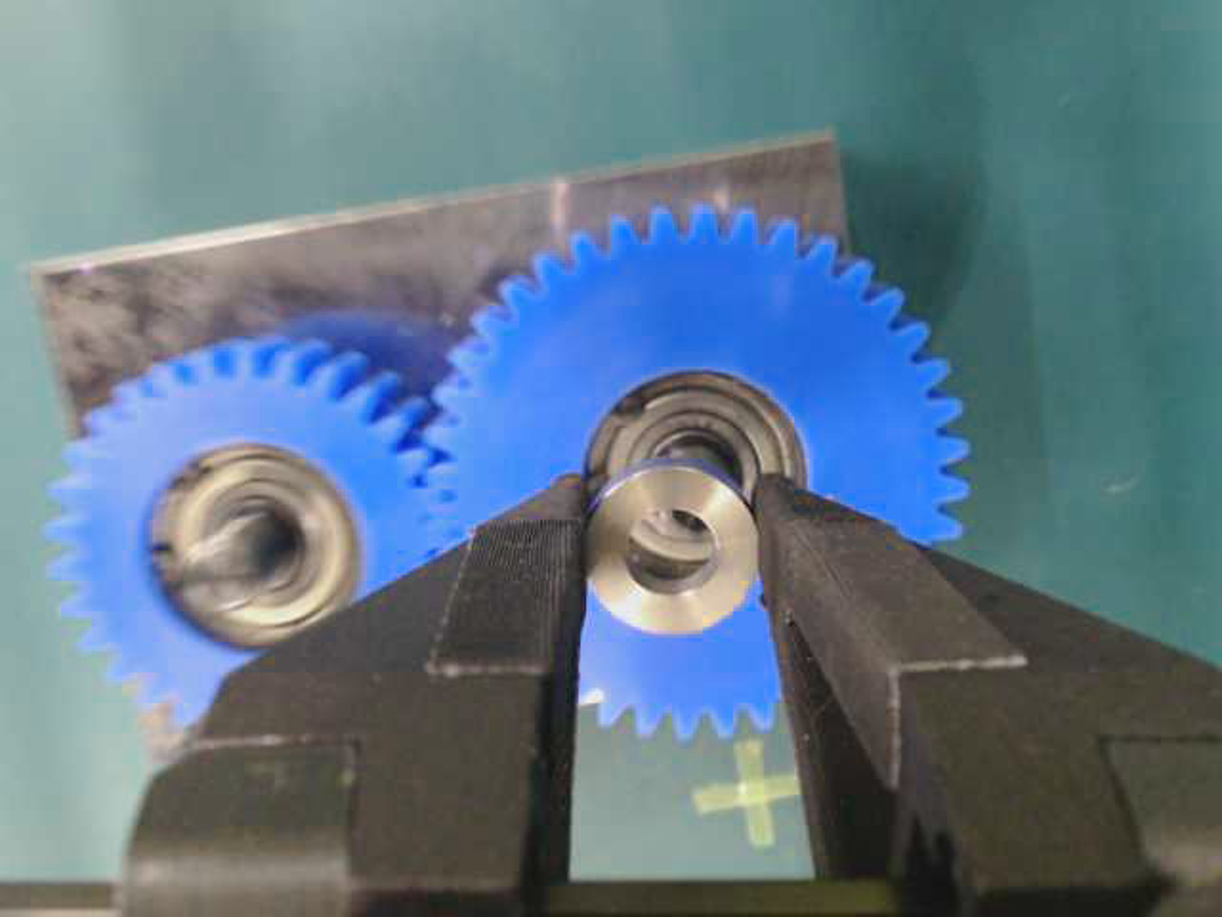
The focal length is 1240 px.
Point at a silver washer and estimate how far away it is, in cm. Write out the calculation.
Pixel: (669, 545)
Edges: (674, 463), (674, 635)
Size in the image = 635 - 463 = 172 px
True size ~ 2.3 cm
Distance = focal length * true size / size in the image = 1240 * 2.3 / 172 = 16.6 cm
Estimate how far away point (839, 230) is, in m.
0.220
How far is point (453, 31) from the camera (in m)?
0.238
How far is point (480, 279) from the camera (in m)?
0.223
